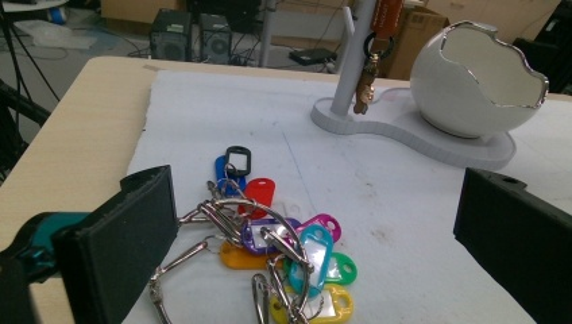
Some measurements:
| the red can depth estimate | red can not found |
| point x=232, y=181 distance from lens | 21.3 centimetres |
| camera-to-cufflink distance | can't see any cufflink |
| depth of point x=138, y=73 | 38.6 centimetres |
